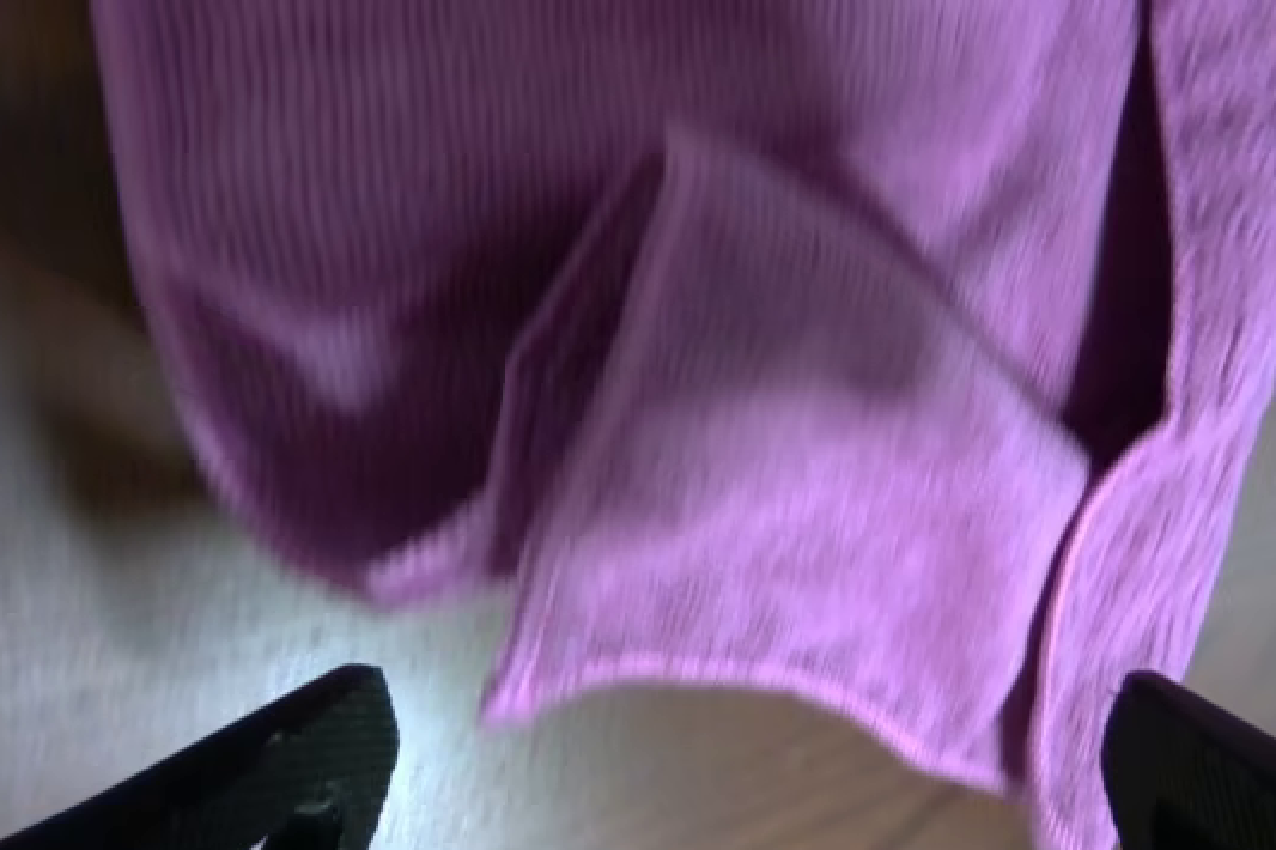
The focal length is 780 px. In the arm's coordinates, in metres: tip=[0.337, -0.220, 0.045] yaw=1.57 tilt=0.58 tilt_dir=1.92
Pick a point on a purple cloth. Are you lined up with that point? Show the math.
Purple cloth: at (721, 314)
Spot straight below the gripper: (626, 602)
Gap right in the image ≈ 0.016 m
Gap up in the image ≈ 0.045 m
Image right, in the arm's axes = (cos(yaw), sin(yaw)) = (cos(1.57), sin(1.57)) = (0.001, 1.000)
Image up, in the arm's axes = (-sin(yaw), cos(yaw)) = (-1.000, 0.001)
Move = gap right · image right + gap up · image up = 0.016 · (0.001, 1.000) + 0.045 · (-1.000, 0.001) = (-0.045, 0.016) m
New position = tip + move = (0.337, -0.220) + (-0.045, 0.016) = (0.292, -0.204) m
Length of the move = √((-0.045)² + 0.016²) = 0.048 m
Lined up (within 0.02 m)? 0.048 ≥ 0.02, so no
